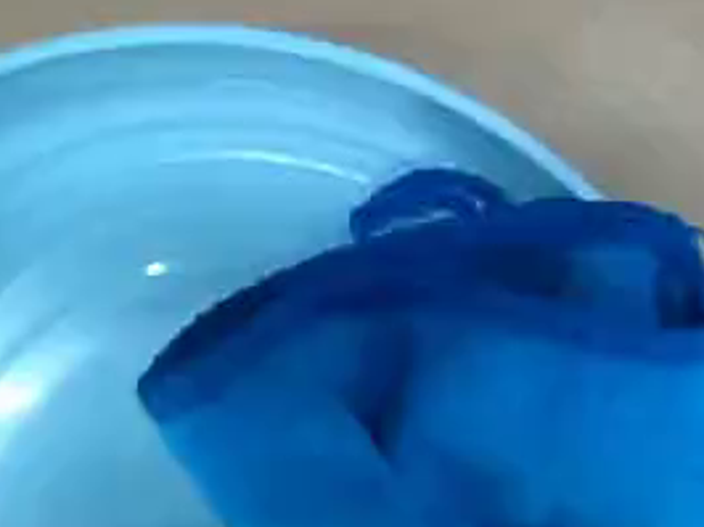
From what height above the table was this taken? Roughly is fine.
20 centimeters
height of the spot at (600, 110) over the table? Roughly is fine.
0 centimeters
